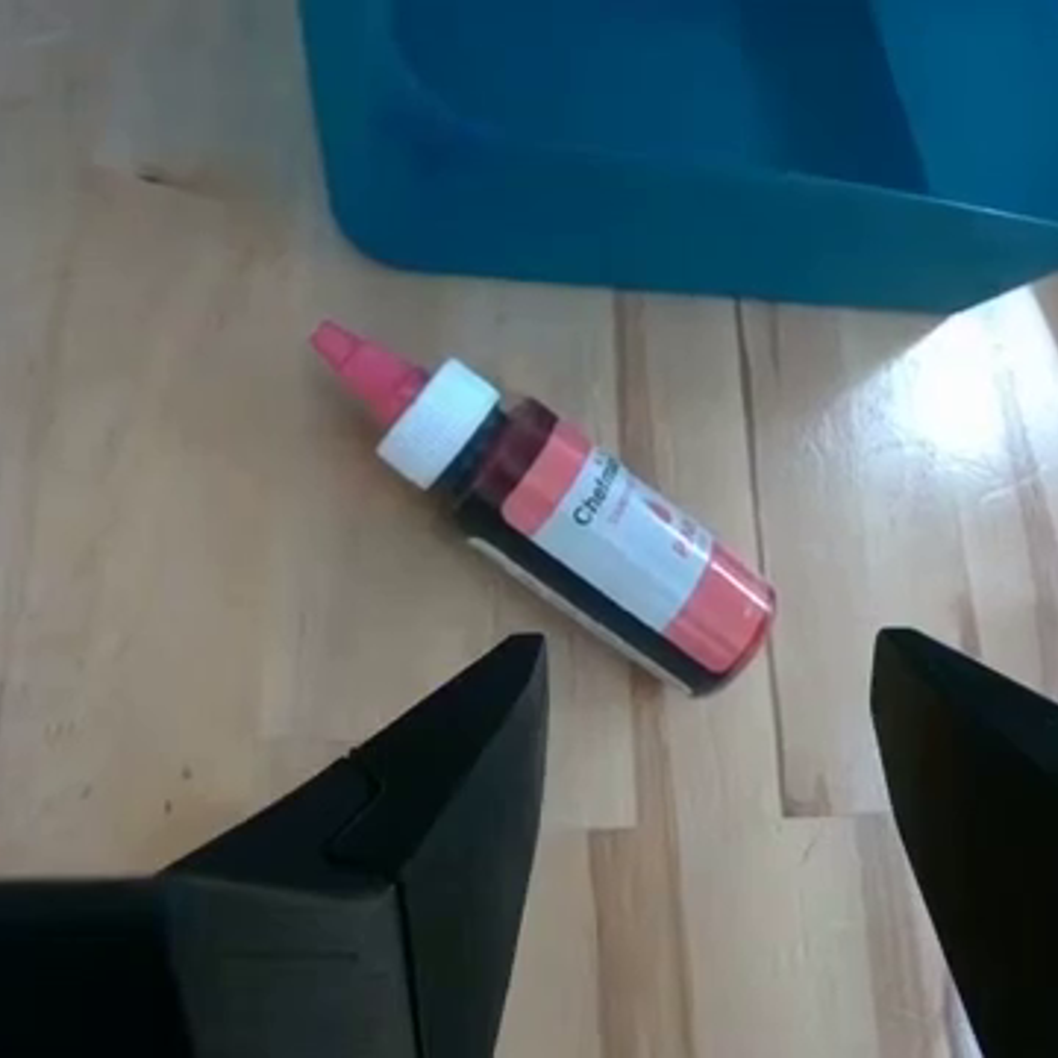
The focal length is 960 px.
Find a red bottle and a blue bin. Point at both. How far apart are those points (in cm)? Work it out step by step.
Red bottle: at (571, 524), depth ≈ 20.4 cm
Blue bin: at (833, 151), depth ≈ 34.5 cm
Difference across the image ≈ 15.8 cm
Depth difference = 34.5 - 20.4 = 14.1 cm
Distance = sqrt(difference across the image^2 + depth difference^2) = sqrt(15.8^2 + 14.1^2) = 21.2 cm
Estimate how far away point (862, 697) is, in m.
0.274
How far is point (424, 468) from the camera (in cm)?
20.2
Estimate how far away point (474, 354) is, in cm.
24.2
